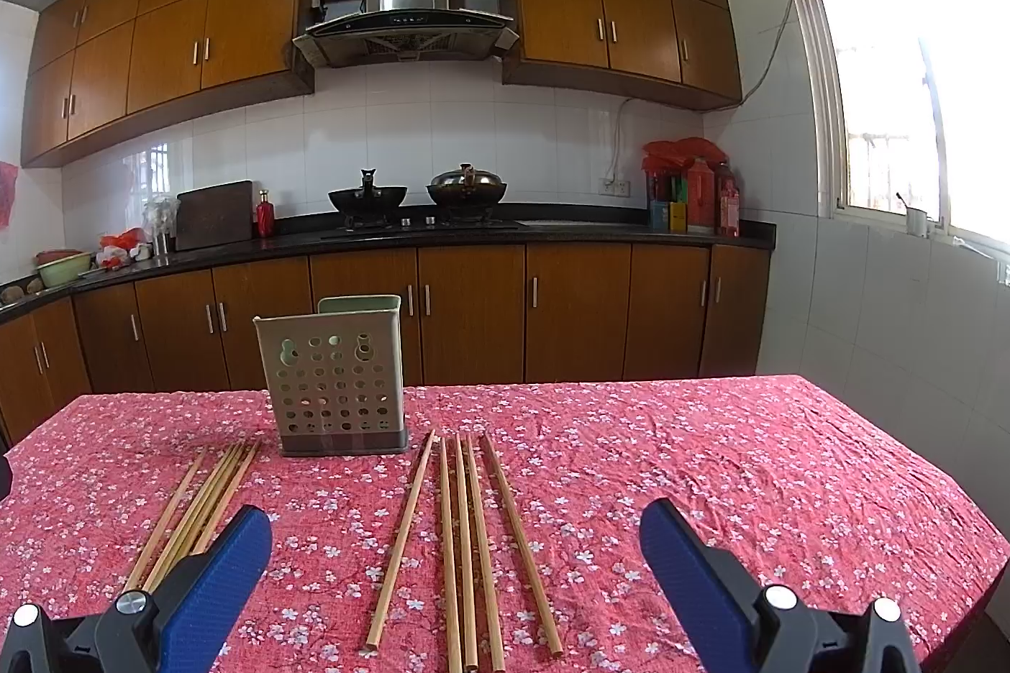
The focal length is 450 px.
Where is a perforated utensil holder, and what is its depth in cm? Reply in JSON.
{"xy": [331, 364], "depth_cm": 38.9}
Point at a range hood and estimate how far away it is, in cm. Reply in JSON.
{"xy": [407, 20], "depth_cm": 124.7}
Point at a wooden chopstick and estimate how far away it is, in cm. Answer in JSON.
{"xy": [503, 484], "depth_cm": 37.0}
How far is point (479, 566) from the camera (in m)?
0.287
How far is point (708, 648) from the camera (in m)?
0.065
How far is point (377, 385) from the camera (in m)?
0.403
